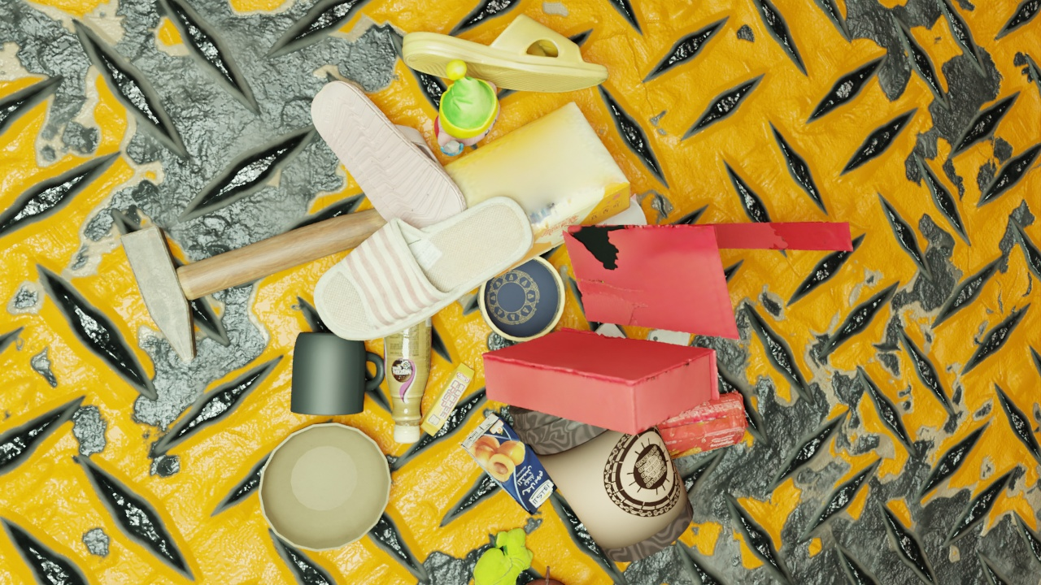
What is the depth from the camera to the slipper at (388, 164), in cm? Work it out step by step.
Opposite edges: (330, 82), (436, 223)
True span across the line of sight ≈ 21.7 cm
Span in pixels = sqrt((436 - 330)^2 + (223 - 82)^2) = 176 px
Focal length ≈ 750 px
Distance = focal length * true span / span in pixels = 750 * 21.7 / 176 = 92.5 cm
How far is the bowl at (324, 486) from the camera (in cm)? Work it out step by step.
Opposite edges: (260, 486), (391, 486)
True span across the line of sight ≈ 15.9 cm
Span in pixels = 391 - 260 = 131 px
Distance = focal length * true span / span in pixels = 750 * 15.9 / 131 = 91.0 cm
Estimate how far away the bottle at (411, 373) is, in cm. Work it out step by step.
Opposite edges: (411, 327), (411, 443)
True span across the line of sight ≈ 14.6 cm
Span in pixels = 443 - 327 = 116 px
Distance = focal length * true span / span in pixels = 750 * 14.6 / 116 = 94.4 cm
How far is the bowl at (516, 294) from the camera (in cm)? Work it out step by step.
Opposite edges: (485, 321), (563, 282)
True span across the line of sight ≈ 11.3 cm
Span in pixels = sqrt((563 - 485)^2 + (321 - 282)^2) = 87 px
Distance = focal length * true span / span in pixels = 750 * 11.3 / 87 = 97.4 cm
